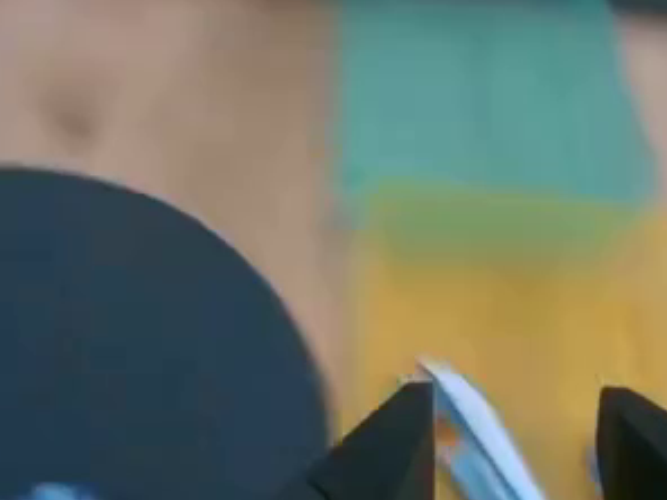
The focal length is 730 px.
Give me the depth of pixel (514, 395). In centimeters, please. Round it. Around 39 cm.
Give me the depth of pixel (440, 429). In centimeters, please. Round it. Around 37 cm.
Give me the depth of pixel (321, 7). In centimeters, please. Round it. Around 59 cm.
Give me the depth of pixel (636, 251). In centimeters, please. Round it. Around 41 cm.
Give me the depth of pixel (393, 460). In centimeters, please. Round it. Around 8 cm.
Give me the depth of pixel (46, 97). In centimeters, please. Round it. Around 51 cm.
